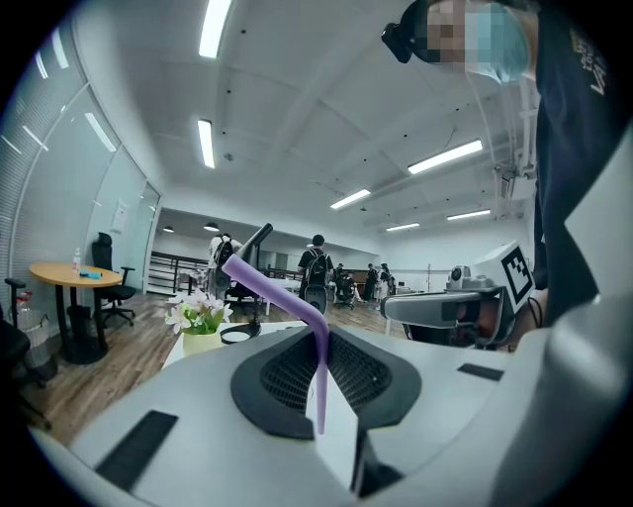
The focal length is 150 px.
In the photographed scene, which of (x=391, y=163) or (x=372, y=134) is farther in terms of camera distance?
(x=391, y=163)

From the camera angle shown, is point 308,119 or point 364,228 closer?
point 308,119

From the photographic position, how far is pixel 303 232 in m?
4.84

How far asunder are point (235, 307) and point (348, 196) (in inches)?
143.00

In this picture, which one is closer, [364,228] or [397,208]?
[397,208]

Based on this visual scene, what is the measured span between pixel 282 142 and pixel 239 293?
3462 millimetres

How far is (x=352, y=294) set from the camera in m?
4.74

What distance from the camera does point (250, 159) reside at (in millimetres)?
3401

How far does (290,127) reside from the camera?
2.44 meters

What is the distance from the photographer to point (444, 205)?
12.369ft

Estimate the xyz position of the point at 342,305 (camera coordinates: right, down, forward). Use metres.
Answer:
(0.826, 1.801, 4.927)

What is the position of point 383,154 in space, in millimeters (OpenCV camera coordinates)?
(1426, -2165, 2806)

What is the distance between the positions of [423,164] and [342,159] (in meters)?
1.90

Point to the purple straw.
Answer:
(319, 376)

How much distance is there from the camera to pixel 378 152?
2790 mm

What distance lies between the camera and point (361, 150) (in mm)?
2814

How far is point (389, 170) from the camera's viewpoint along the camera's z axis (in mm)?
3214

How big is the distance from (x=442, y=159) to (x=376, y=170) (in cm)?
183.5
